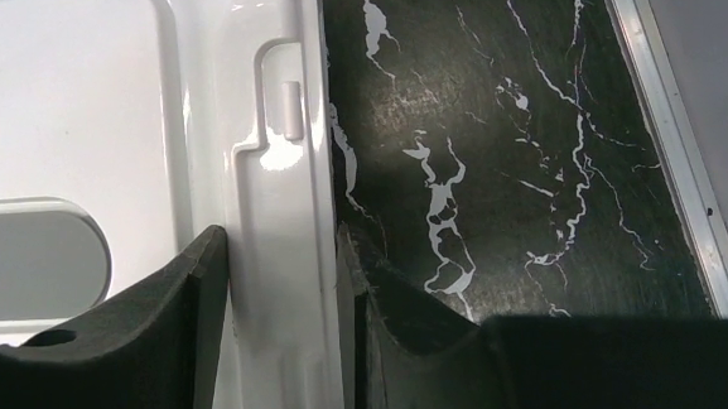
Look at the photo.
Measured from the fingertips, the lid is 8.1 cm away.
